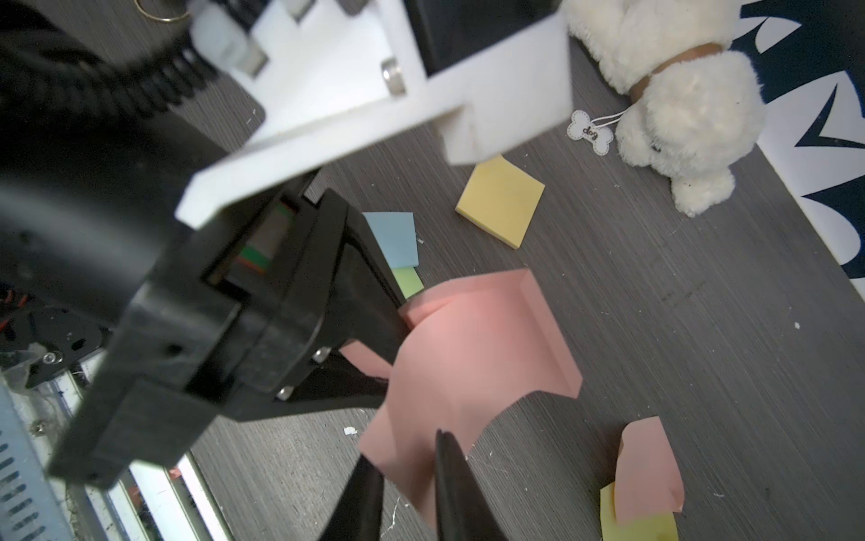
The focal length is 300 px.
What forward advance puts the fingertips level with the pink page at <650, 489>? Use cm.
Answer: The pink page at <650, 489> is 10.7 cm ahead.
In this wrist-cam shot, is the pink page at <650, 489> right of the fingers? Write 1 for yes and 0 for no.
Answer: 1
